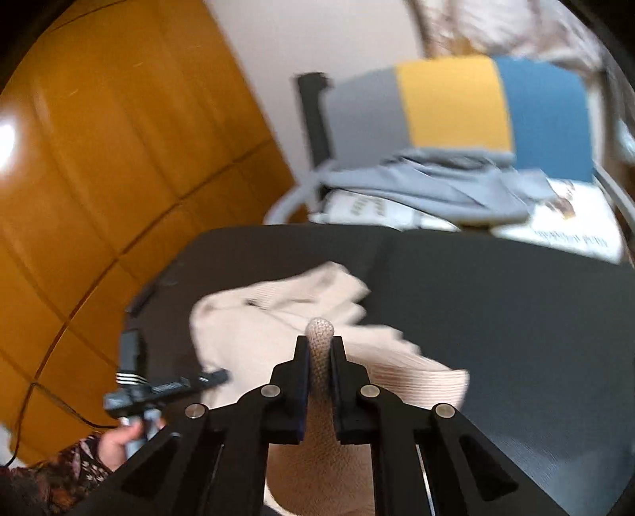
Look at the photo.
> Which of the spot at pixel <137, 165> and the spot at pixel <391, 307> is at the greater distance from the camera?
The spot at pixel <137, 165>.
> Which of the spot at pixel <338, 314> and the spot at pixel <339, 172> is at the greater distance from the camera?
The spot at pixel <339, 172>.
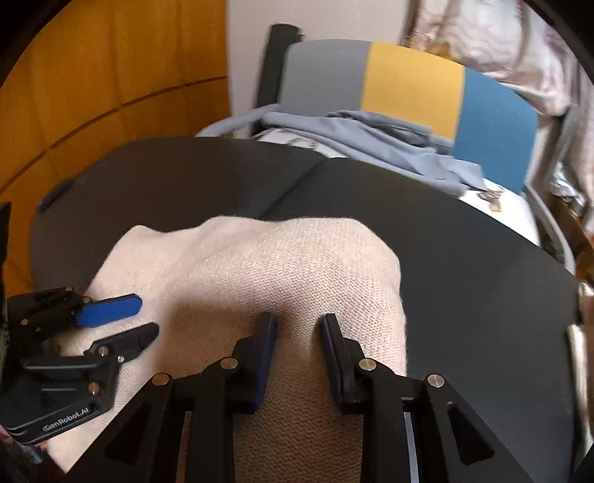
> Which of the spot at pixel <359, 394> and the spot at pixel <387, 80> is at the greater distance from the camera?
The spot at pixel <387, 80>.
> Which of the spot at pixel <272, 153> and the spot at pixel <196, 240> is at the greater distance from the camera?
The spot at pixel <272, 153>.
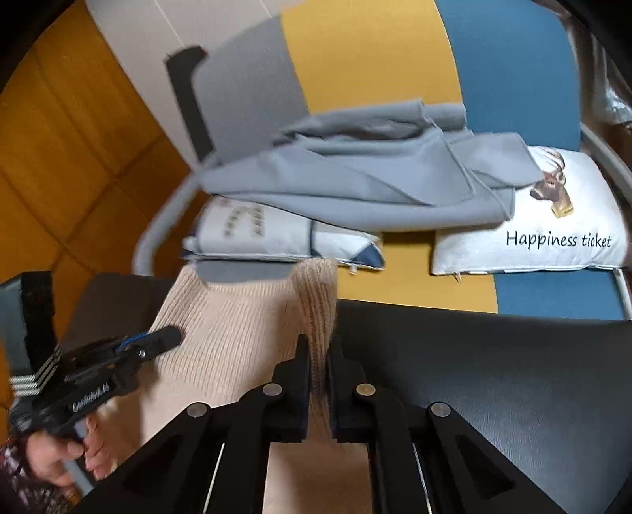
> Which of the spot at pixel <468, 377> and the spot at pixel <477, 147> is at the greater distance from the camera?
The spot at pixel <477, 147>.
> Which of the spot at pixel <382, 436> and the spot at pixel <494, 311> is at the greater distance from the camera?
The spot at pixel <494, 311>.
